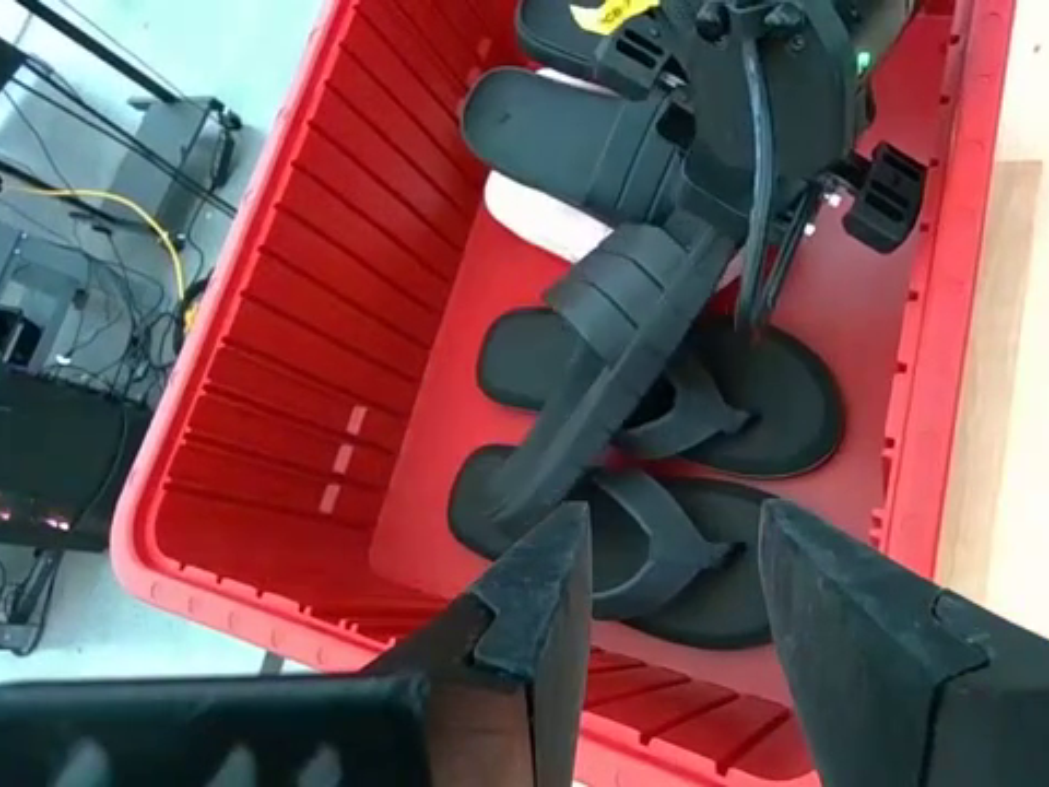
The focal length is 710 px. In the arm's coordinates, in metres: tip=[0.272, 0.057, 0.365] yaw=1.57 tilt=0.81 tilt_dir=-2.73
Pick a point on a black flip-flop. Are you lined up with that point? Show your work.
Black flip-flop: at (676, 525)
Where the gripper would land if it went straight down: (869, 639)
Gap right in the image ≈ -0.103 m
Gap up in the image ≈ 0.069 m
Image right, in the arm's axes = (cos(yaw), sin(yaw)) = (cos(1.57), sin(1.57)) = (0.001, 1.000)
Image up, in the arm's axes = (-sin(yaw), cos(yaw)) = (-1.000, 0.001)
Move = gap right × image right + gap up × image up = -0.103 × (0.001, 1.000) + 0.069 × (-1.000, 0.001) = (-0.069, -0.103) m
New position = tip + move = (0.272, 0.057) + (-0.069, -0.103) = (0.203, -0.046) m
Distance to move = √((-0.069)² + (-0.103)²) = 0.124 m
Lined up (within 0.02 m)? 0.124 ≥ 0.02, so no
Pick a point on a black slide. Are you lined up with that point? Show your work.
Black slide: at (569, 138)
Where the gripper would land if it went straight down: (869, 639)
Gap right in the image ≈ -0.150 m
Gap up in the image ≈ 0.336 m
Image right, in the arm's axes = (cos(yaw), sin(yaw)) = (cos(1.57), sin(1.57)) = (0.001, 1.000)
Image up, in the arm's axes = (-sin(yaw), cos(yaw)) = (-1.000, 0.001)
Move = gap right × image right + gap up × image up = -0.150 × (0.001, 1.000) + 0.336 × (-1.000, 0.001) = (-0.336, -0.150) m
New position = tip + move = (0.272, 0.057) + (-0.336, -0.150) = (-0.064, -0.093) m
Distance to move = √((-0.336)² + (-0.150)²) = 0.368 m
Lined up (within 0.02 m)? 0.368 ≥ 0.02, so no
